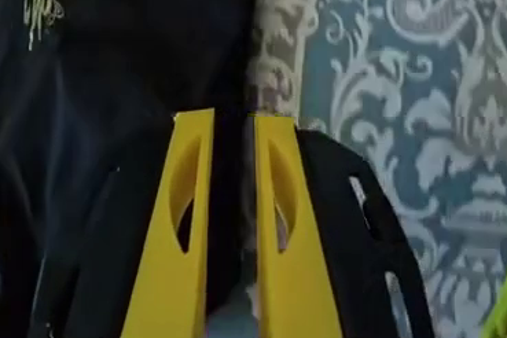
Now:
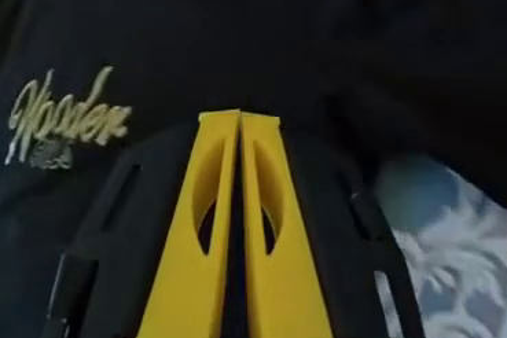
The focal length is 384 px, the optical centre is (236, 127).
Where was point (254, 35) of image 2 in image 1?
out of view
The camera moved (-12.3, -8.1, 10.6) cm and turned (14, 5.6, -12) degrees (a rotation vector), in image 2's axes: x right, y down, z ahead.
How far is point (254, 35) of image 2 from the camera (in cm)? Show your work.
Same point in image 1: out of view, so can't triangulate
Estimated depth: about 29.3 cm
